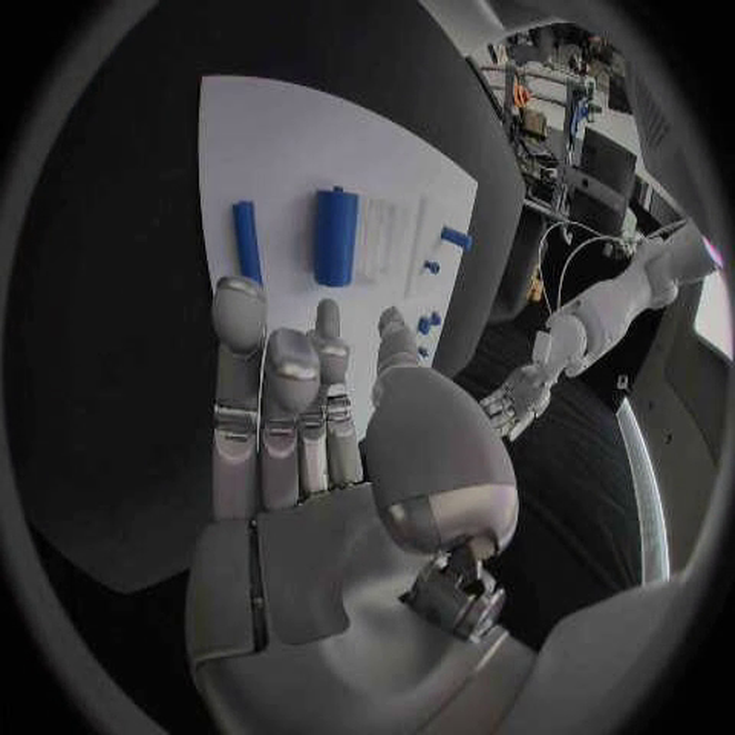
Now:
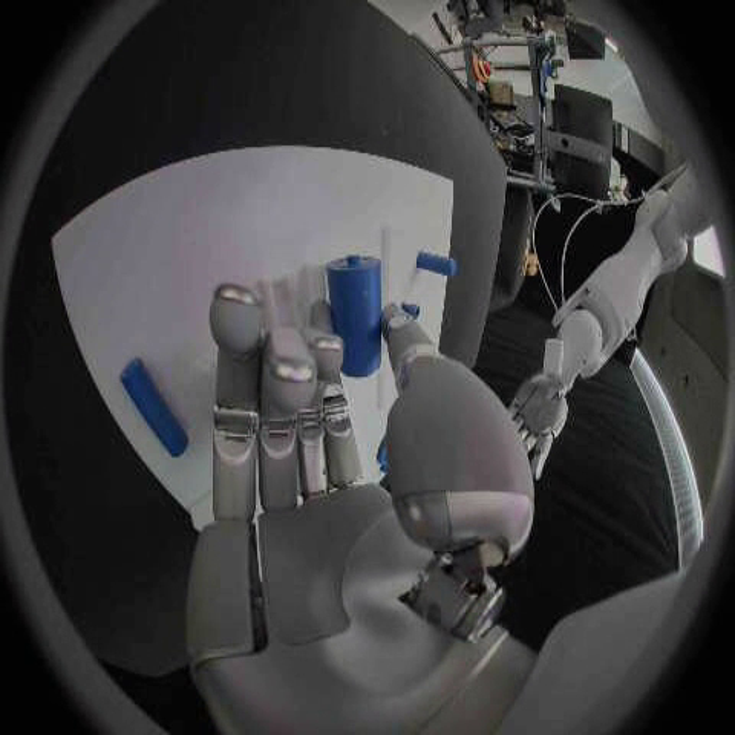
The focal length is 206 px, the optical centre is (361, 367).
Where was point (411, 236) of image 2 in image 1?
[439, 212]
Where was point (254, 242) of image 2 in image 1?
[343, 168]
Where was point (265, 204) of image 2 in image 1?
[355, 146]
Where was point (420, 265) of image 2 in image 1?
[443, 237]
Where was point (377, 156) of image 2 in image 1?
[427, 144]
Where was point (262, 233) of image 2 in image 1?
[349, 164]
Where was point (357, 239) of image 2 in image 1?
[404, 197]
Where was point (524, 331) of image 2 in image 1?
[519, 350]
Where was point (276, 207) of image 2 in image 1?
[361, 151]
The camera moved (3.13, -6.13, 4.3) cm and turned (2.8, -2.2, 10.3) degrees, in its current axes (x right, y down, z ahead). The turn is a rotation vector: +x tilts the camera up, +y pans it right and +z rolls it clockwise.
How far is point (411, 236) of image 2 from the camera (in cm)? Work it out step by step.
Match in image 1: (439, 212)
Lens distortion: too large to triangulate
Estimated depth ≈ 19.8 cm
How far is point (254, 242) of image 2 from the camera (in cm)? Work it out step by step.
Match in image 1: (343, 168)
Lens distortion: too large to triangulate
Estimated depth ≈ 10.4 cm
